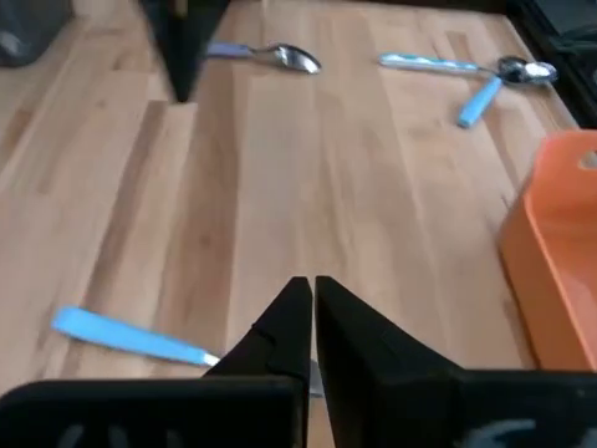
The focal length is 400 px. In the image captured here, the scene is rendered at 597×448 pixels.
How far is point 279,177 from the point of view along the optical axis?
1.037 feet

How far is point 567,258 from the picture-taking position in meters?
0.300

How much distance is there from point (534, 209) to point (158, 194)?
27.8cm

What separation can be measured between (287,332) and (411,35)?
479mm

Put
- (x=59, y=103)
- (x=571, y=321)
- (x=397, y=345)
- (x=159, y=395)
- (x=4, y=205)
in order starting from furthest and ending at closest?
(x=59, y=103), (x=4, y=205), (x=571, y=321), (x=397, y=345), (x=159, y=395)

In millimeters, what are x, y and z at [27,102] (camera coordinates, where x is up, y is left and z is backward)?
(104, 233, -330)

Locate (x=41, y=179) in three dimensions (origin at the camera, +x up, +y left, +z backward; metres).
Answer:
(0.033, 0.190, -0.285)

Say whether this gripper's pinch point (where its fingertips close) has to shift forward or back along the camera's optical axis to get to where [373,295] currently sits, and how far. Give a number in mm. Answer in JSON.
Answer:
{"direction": "forward", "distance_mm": 156}

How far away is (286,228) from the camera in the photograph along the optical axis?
28.8 centimetres

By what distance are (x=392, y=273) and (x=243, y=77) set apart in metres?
0.236

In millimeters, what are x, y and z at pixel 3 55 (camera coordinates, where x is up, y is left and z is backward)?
(151, 264, -341)

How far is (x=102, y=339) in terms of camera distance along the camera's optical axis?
21.9cm

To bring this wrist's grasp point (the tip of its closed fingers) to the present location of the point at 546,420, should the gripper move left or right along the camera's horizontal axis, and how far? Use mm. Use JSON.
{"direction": "right", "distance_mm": 18}

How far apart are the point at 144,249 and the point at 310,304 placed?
0.206m

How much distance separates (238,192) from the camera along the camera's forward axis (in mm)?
302

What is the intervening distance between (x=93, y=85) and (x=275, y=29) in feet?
0.669

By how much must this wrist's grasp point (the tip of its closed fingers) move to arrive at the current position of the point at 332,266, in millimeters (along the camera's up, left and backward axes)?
(-10, -19, -164)

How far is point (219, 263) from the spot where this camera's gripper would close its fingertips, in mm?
165

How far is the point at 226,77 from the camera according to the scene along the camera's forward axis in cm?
38.2

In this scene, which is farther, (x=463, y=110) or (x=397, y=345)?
(x=463, y=110)

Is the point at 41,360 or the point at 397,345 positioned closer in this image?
the point at 397,345

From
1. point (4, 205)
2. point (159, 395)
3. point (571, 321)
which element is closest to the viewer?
point (159, 395)

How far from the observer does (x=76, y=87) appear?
350mm

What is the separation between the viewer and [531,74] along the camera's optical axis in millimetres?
421

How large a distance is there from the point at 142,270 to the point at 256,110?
0.591ft

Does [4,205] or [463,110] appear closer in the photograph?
[4,205]

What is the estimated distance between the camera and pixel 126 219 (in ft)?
0.901
